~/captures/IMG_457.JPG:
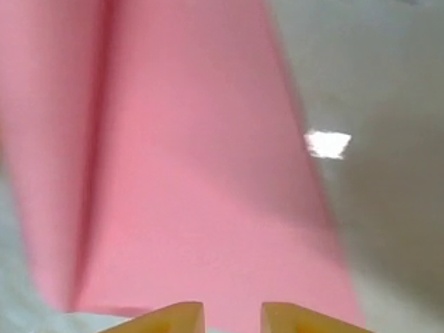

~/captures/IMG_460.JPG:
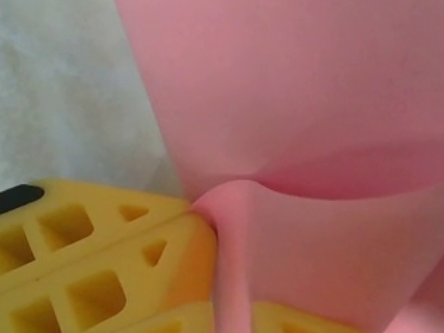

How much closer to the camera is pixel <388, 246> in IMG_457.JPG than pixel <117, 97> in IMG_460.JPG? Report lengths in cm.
5.0 centimetres.

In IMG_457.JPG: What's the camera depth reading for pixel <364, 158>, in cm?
Around 8.7 centimetres.

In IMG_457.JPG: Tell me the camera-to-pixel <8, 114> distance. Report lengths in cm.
Around 11.6 centimetres.

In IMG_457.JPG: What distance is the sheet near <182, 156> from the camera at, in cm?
Around 11.5 centimetres.

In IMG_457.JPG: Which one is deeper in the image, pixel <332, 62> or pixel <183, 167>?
Pixel <183, 167>.

